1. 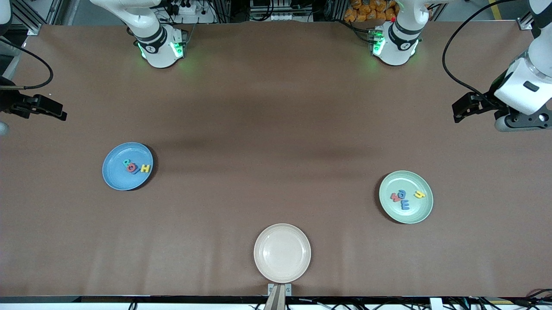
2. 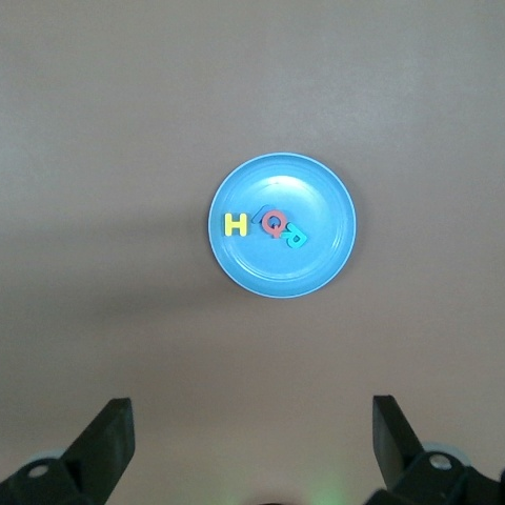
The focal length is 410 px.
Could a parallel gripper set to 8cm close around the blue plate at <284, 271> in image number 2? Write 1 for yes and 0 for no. 0
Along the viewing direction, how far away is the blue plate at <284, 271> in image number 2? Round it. Looks like 58cm.
